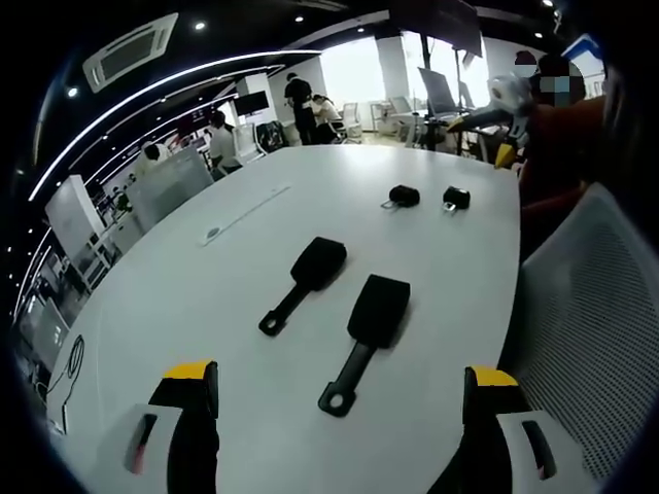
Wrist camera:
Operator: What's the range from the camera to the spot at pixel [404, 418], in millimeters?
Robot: About 158 millimeters
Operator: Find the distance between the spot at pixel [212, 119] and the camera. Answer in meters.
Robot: About 1.765 meters
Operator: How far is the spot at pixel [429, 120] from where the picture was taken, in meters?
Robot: About 0.693 meters
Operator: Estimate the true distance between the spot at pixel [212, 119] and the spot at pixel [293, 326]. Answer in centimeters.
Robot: About 264.5 centimeters
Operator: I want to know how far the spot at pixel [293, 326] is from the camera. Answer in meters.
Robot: About 0.256 meters
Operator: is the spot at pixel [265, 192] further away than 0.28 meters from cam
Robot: Yes
